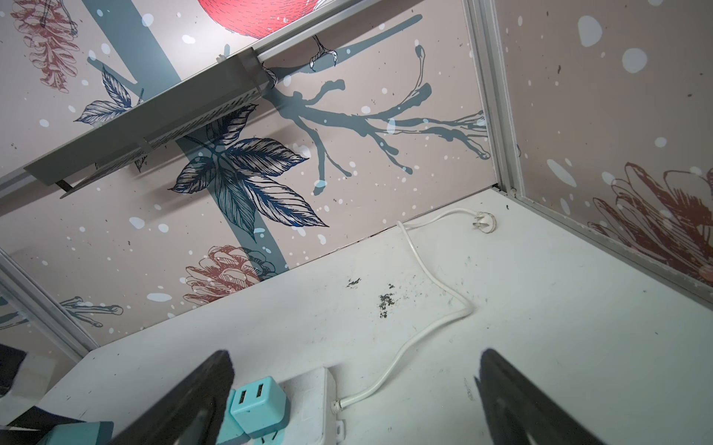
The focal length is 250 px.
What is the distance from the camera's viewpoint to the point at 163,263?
0.653 meters

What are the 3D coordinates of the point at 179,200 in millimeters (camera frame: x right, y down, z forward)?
(-423, -40, 602)

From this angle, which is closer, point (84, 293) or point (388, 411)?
point (388, 411)

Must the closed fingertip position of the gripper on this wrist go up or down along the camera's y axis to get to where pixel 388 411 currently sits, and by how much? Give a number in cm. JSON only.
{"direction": "down", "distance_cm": 13.3}

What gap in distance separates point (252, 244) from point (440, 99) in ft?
1.794

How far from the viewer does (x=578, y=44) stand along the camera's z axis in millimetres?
301

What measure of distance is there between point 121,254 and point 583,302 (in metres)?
0.923

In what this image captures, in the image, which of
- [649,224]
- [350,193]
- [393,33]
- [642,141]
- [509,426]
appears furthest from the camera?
[350,193]

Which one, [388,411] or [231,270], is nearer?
[388,411]

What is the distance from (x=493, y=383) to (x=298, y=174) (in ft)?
1.822

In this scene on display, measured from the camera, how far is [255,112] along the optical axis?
0.541 meters

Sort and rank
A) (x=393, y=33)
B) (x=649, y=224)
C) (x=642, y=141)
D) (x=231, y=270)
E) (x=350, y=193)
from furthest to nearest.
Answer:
1. (x=231, y=270)
2. (x=350, y=193)
3. (x=393, y=33)
4. (x=649, y=224)
5. (x=642, y=141)

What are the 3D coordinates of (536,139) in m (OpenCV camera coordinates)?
(0.327, -0.134, 0.453)

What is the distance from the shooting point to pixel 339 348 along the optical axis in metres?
0.347

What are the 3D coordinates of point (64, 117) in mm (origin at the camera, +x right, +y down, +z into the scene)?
(-617, -202, 530)

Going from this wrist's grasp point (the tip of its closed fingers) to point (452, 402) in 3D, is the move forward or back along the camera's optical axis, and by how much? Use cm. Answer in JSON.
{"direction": "forward", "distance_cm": 14.4}

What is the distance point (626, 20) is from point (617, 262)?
237 millimetres

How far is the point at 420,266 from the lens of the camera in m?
0.409

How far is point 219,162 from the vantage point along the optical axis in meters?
0.576

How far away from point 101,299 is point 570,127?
110.3 cm

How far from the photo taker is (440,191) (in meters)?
0.601

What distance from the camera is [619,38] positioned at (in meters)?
0.256

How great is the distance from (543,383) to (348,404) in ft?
0.623

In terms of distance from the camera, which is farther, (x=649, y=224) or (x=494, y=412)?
(x=649, y=224)

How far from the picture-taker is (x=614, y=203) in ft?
1.125

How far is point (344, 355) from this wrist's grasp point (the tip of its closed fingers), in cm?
26.9

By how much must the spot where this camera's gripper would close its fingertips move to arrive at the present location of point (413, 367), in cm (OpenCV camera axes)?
(6.7, 10.7, 18.8)
